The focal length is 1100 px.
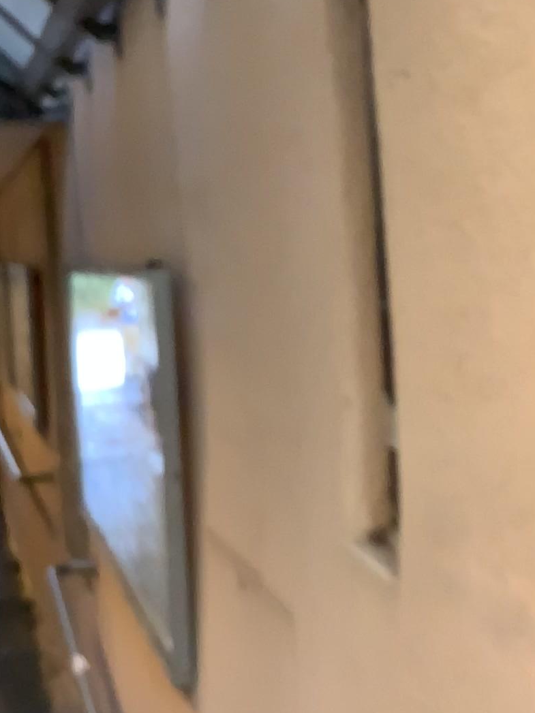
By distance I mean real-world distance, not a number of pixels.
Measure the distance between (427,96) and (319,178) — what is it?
396 mm

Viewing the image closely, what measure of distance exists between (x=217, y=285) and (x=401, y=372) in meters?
0.92

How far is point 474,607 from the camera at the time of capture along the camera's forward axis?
108cm

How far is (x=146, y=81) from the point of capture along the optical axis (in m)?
2.63

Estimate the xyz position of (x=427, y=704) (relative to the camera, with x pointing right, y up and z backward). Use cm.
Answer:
(18, -38, -123)

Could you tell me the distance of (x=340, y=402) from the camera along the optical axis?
4.88ft

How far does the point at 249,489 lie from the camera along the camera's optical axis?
1.98 meters

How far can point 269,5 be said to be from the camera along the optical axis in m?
1.65

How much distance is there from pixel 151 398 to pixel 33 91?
6.80 feet

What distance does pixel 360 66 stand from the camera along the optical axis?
140cm

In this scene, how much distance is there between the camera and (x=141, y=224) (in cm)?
283

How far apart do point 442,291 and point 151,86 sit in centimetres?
164

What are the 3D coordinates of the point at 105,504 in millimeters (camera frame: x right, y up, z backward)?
(-472, -434, -3320)

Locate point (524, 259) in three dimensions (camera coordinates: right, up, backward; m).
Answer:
(0.22, 0.08, -0.94)

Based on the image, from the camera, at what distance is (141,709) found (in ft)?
10.3

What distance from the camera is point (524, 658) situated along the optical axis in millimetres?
985
